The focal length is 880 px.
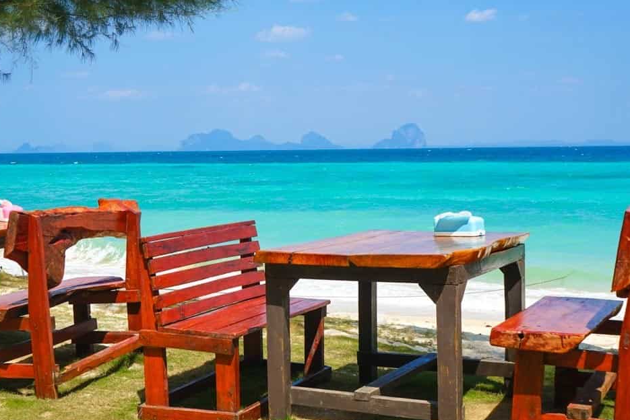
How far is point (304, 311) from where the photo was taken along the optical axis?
3.84 metres

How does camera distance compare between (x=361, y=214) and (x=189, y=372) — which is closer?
(x=189, y=372)

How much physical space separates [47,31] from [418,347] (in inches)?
152

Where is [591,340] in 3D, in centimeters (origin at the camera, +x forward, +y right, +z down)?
(587, 184, 87)

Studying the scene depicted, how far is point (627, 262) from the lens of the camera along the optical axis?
9.13ft

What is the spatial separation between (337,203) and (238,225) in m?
24.9

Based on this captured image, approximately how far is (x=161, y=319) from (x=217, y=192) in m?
31.9

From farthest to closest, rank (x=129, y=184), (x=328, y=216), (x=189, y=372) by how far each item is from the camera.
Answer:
(x=129, y=184) → (x=328, y=216) → (x=189, y=372)

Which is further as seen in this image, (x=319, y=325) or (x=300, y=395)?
(x=319, y=325)

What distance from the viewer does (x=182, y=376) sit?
433 cm

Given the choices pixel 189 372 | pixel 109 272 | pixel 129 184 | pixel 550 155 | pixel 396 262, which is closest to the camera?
pixel 396 262

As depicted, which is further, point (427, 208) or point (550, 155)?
point (550, 155)

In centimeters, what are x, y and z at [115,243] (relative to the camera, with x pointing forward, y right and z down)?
(1459, -334, 56)

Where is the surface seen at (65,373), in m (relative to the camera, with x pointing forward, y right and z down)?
(3.90, -1.11, 0.73)

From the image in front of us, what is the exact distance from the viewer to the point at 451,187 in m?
35.3

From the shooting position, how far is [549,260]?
13.8 meters

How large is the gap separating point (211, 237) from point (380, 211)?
22.5m

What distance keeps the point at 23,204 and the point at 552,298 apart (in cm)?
3055

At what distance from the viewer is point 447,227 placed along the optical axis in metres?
3.62

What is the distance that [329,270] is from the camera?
10.6ft

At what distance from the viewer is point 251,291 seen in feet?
14.0

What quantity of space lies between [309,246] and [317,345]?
0.78m

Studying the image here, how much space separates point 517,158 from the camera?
69.7m
